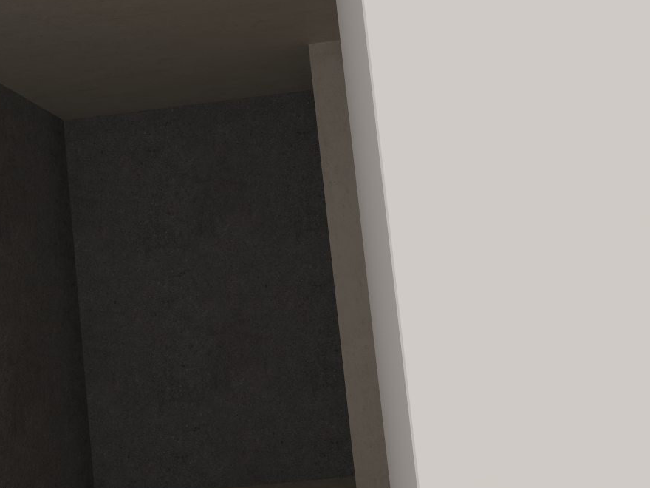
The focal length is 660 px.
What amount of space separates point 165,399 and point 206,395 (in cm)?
27

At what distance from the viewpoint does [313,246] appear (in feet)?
13.9

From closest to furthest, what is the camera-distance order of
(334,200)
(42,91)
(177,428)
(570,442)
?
(570,442) < (334,200) < (42,91) < (177,428)

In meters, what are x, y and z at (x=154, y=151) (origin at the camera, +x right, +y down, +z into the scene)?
(-1.13, -0.61, 4.31)

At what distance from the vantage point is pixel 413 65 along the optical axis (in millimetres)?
446

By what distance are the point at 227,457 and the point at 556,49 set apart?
4.08 meters

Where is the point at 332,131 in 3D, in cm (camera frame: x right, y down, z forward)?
(4, -59, 347)

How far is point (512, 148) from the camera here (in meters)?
0.44

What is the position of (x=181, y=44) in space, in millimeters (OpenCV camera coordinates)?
(-729, -1009, 3315)

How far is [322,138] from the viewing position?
11.4 ft

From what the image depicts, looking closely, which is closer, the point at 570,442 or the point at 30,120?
the point at 570,442

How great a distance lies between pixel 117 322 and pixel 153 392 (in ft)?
1.70

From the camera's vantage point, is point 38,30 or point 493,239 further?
point 38,30

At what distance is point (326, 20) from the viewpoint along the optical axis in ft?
10.6

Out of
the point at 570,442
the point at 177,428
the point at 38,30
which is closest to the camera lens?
the point at 570,442

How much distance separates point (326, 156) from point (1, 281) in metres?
1.80

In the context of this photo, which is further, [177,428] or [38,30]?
[177,428]

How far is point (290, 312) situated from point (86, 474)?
1640 mm

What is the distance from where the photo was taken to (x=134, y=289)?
4259 mm

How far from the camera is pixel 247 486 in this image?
415 cm

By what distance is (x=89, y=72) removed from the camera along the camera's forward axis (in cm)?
354

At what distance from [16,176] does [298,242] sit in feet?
5.61

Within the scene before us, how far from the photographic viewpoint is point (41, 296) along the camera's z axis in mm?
3755
